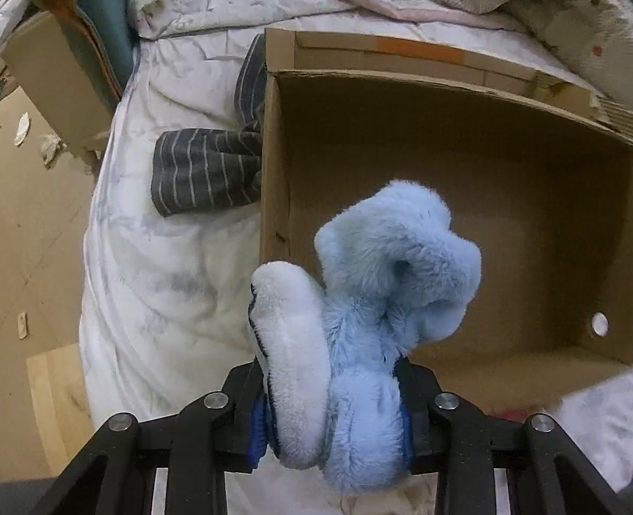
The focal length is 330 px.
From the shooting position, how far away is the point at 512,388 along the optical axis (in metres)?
0.178

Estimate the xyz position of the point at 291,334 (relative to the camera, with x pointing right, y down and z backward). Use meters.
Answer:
(-0.007, 0.021, -0.087)

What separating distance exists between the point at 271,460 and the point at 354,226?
0.213 m

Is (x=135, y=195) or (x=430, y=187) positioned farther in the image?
(x=135, y=195)

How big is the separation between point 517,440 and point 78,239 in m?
1.066

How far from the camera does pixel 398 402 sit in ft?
0.268

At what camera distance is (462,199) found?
25.4 cm

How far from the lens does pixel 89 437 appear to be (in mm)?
480

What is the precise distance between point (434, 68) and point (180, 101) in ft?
0.980

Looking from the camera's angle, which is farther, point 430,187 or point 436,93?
point 430,187

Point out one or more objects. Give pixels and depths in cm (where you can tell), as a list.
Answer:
- small pale plush doll [295, 369]: 8.2 cm
- open cardboard box [441, 82]: 15.1 cm
- cluttered floor [15, 220]
- grey striped cloth [207, 177]: 28.0 cm

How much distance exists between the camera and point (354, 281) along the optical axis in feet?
0.288

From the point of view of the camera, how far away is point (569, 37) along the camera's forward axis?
1.266ft

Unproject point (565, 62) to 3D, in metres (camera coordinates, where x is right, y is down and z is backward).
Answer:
(0.502, -0.396, -0.432)

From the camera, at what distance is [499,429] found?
0.223 feet

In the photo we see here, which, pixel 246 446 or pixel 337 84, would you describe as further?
pixel 337 84

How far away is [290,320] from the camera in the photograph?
0.290 feet

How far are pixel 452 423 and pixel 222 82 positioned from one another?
0.421 m
